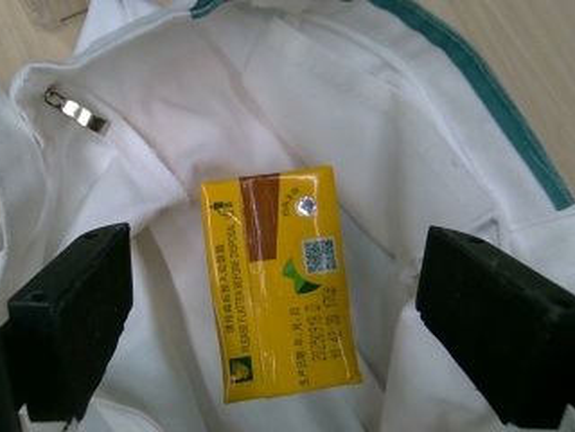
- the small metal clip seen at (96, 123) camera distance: 19.9 centimetres
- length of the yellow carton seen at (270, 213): 6.2 centimetres
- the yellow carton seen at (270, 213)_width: 3.8 centimetres
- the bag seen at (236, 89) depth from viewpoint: 21.7 centimetres
